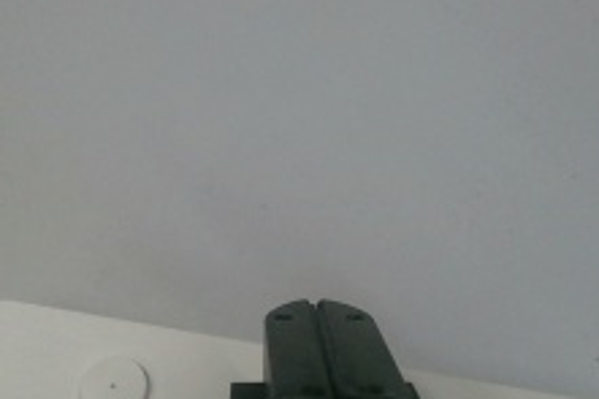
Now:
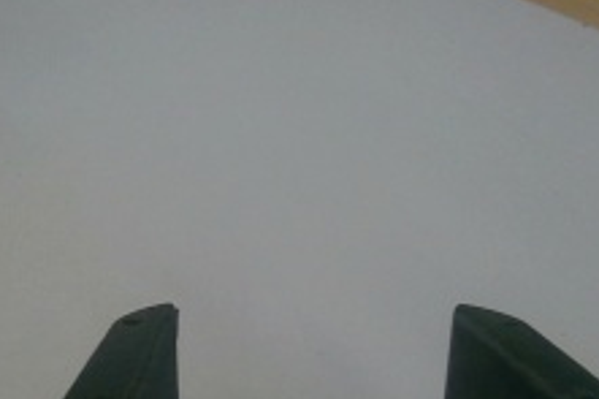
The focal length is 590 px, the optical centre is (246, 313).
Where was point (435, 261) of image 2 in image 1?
[413, 91]
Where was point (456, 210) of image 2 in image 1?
[444, 26]
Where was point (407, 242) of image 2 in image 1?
[380, 68]
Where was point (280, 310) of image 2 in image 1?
[214, 156]
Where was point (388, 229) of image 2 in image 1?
[356, 51]
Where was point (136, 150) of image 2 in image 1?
out of view
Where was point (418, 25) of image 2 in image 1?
out of view
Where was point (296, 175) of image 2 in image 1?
out of view
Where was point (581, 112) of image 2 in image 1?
out of view
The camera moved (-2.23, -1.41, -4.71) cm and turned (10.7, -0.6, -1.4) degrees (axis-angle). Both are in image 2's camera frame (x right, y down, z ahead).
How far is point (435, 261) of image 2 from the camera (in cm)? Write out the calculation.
In image 1: (413, 91)
Lens distortion: small
With the camera's turn undone = (413, 91) rotated by (-10.7, 0.6, 1.4) degrees = (415, 213)
Parallax in y = 213 - 261 = -48 px
Pixels from centre = 213 - 313 = -100 px
Depth = (focal length * move down - pixels from centre * move ahead) / parallax = (590 * (-1.41) - (-100) * (-4.71)) / (-48) = (-831.9 - 471) / (-48) = -1302.9 / (-48) = 27.1 cm
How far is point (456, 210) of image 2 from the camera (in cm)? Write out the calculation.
In image 1: (444, 26)
Lens distortion: small
With the camera's turn undone = (444, 26) rotated by (-10.7, 0.6, 1.4) degrees = (443, 156)
Parallax in y = 156 - 210 = -54 px
Pixels from centre = 156 - 313 = -157 px
Depth = (focal length * move down - pixels from centre * move ahead) / parallax = (590 * (-1.41) - (-157) * (-4.71)) / (-54) = (-831.9 - 739.47) / (-54) = -1571.37 / (-54) = 29.1 cm
